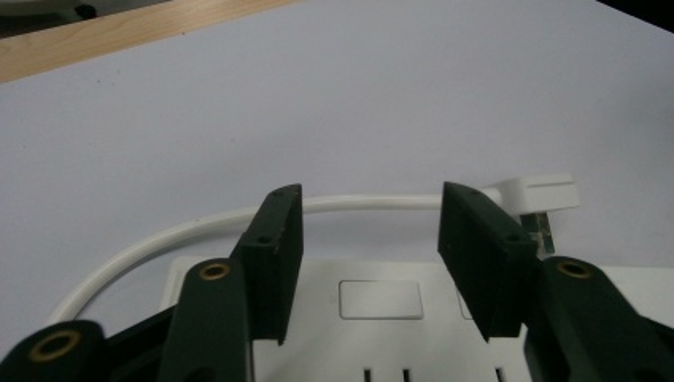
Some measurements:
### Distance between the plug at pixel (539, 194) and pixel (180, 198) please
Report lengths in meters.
Approx. 0.168 m.

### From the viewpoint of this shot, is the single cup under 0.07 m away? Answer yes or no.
Not in the image.

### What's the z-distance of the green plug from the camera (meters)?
Can't see any green plug.

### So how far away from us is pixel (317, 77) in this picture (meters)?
Approx. 0.243 m.

